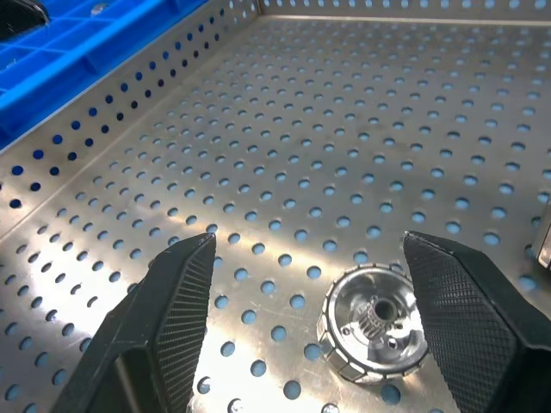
Distance, the point at <61, 161> to the point at <369, 371>?
A) 122 cm
B) 56 cm
C) 12 cm
D) 25 cm
D) 25 cm
Looking at this photo, what's the depth of the point at <249, 168>?
A) 52 cm
B) 78 cm
C) 23 cm
D) 34 cm
C) 23 cm
Please tell me the depth of the point at <45, 181> as seen from the camera.
A) 25 cm
B) 37 cm
A) 25 cm
